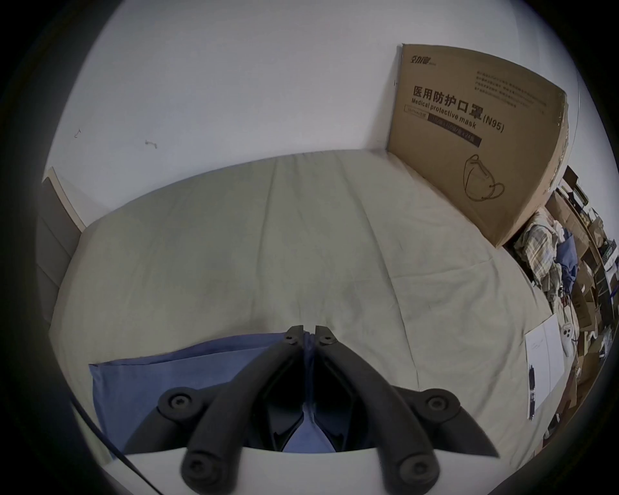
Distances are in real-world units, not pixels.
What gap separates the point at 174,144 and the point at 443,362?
87.3 cm

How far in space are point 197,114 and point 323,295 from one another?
64.0cm

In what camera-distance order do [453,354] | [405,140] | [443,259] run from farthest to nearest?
[405,140] > [443,259] > [453,354]

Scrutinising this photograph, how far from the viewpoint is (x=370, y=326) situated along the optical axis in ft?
0.749

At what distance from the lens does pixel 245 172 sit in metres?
0.513

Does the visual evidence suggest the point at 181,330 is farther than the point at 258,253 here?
No

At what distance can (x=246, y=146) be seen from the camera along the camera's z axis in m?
0.552

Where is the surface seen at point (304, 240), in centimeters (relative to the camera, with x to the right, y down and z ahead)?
(-0.9, -1.3, 32.9)

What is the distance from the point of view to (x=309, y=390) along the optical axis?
8.2 centimetres

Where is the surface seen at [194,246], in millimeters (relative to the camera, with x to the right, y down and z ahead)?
(-231, -4, 320)

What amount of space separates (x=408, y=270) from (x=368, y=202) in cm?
19.5

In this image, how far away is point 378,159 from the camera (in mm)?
602

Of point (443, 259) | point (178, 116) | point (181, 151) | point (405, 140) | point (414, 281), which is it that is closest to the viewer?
point (414, 281)

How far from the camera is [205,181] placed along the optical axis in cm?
49.1

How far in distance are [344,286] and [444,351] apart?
0.621ft

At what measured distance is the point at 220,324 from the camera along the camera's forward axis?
0.227m

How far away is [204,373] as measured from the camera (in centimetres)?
17.5

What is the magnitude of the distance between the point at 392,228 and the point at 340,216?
0.114 m

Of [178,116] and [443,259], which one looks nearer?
[443,259]

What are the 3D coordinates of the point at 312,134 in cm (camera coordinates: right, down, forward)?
(0.9, -41.5, 58.9)

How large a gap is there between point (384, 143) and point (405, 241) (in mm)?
590

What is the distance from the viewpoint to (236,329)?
224mm

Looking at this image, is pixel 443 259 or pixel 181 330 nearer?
pixel 181 330
